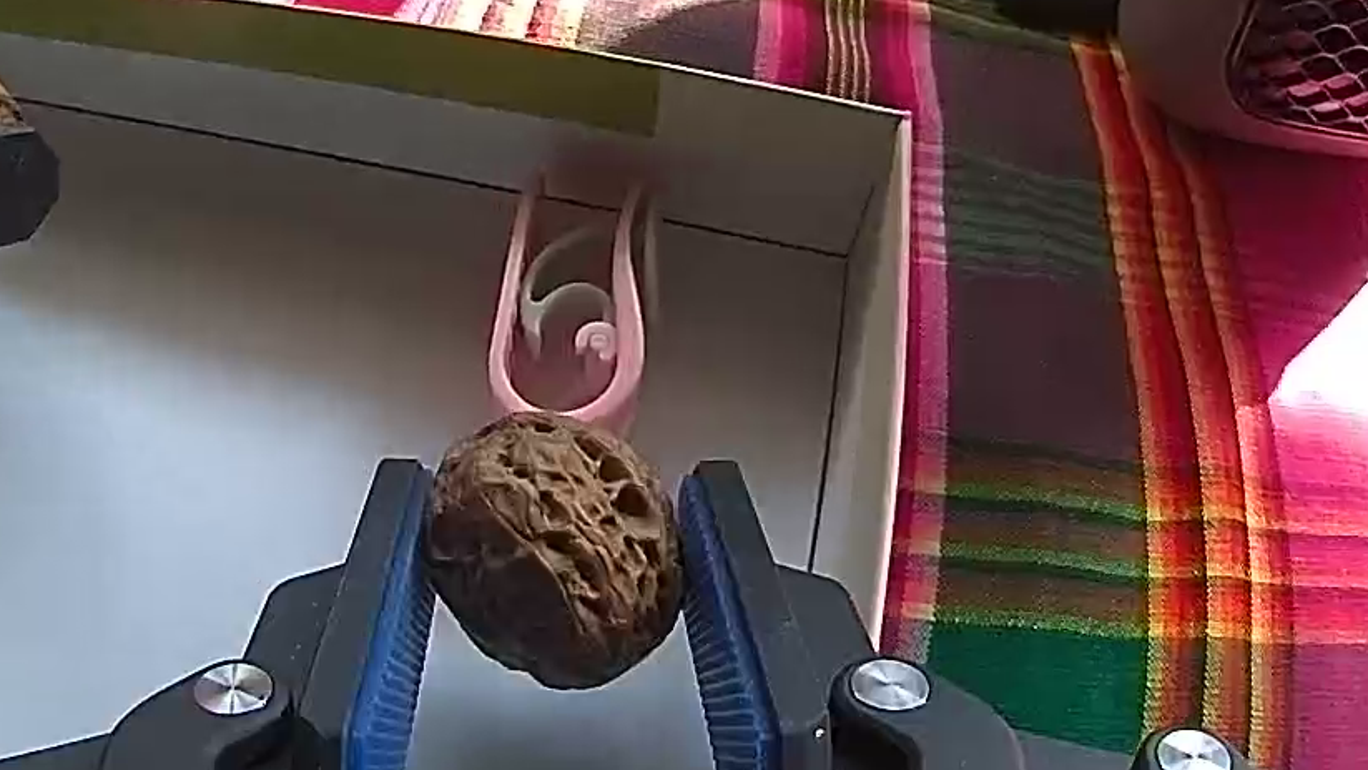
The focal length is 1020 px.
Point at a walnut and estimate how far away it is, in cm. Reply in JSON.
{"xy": [549, 534], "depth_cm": 10.1}
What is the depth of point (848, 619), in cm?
8.9
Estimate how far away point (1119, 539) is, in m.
0.138
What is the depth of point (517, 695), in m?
0.126
